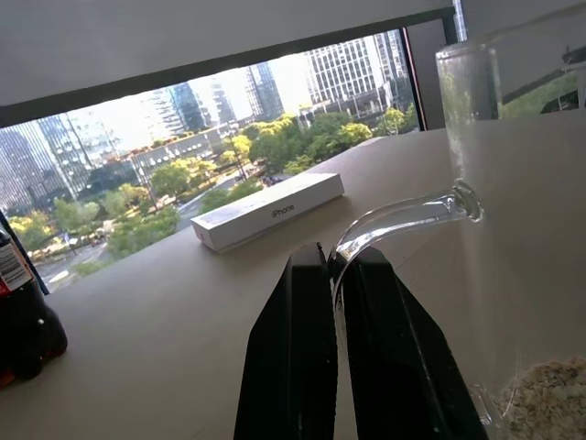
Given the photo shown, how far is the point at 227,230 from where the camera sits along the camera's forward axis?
392mm

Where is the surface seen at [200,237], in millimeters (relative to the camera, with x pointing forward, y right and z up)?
(438, -114, -24)

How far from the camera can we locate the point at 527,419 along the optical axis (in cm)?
11.8

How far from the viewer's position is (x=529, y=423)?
11.7 cm

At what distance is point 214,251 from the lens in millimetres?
404

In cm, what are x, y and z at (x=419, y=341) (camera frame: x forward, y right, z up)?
(6.4, 2.2, -2.2)

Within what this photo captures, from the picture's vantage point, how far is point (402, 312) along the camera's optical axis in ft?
0.225

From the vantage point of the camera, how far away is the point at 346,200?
428mm

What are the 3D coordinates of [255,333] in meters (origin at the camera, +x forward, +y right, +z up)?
(0.068, -0.007, -0.021)

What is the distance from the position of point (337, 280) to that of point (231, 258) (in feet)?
0.973

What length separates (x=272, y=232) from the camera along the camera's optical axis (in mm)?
401

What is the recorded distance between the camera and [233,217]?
1.299 ft

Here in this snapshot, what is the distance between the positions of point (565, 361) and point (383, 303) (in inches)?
4.11

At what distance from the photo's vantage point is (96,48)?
526 mm
